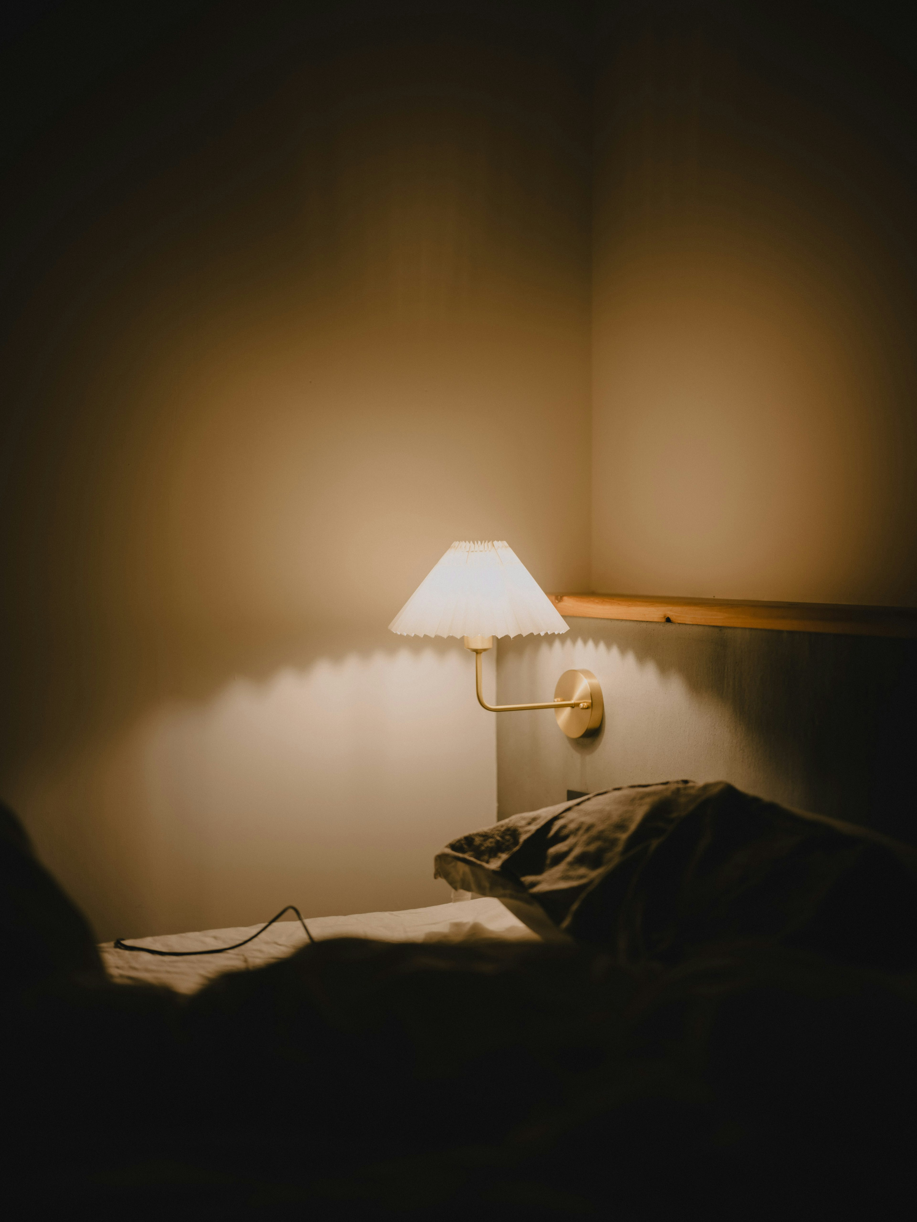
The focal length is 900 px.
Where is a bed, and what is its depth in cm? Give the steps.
Position in the image: (294, 940)
Edge pixels: (107, 966), (528, 925)
Size in pixels = √((528 - 107)² + (966 - 925)²) = 423 px
Actual size ≈ 47.1 cm
Depth = focal length · actual size / size in pixels = 900 · 47.1 / 423 = 100.2 cm
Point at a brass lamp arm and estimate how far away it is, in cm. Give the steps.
Position in the image: (520, 705)
Edge pixels: (476, 683), (591, 708)
Size in pixels = √((591 - 476)² + (708 - 683)²) = 118 px
Actual size ≈ 16.5 cm
Depth = focal length · actual size / size in pixels = 900 · 16.5 / 118 = 125.8 cm
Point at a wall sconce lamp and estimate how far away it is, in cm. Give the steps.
Position in the image: (497, 611)
Edge pixels: (435, 567), (599, 721)
Size in pixels = √((599 - 435)² + (721 - 567)²) = 225 px
Actual size ≈ 29.9 cm
Depth = focal length · actual size / size in pixels = 900 · 29.9 / 225 = 119.6 cm
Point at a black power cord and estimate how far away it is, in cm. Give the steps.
Position in the image: (215, 948)
Edge pixels: (115, 948), (306, 924)
Size in pixels = √((306 - 115)² + (948 - 924)²) = 193 px
Actual size ≈ 21.0 cm
Depth = focal length · actual size / size in pixels = 900 · 21.0 / 193 = 97.9 cm
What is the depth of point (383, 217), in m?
1.37
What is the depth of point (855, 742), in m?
0.91
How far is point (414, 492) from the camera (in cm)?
139.4
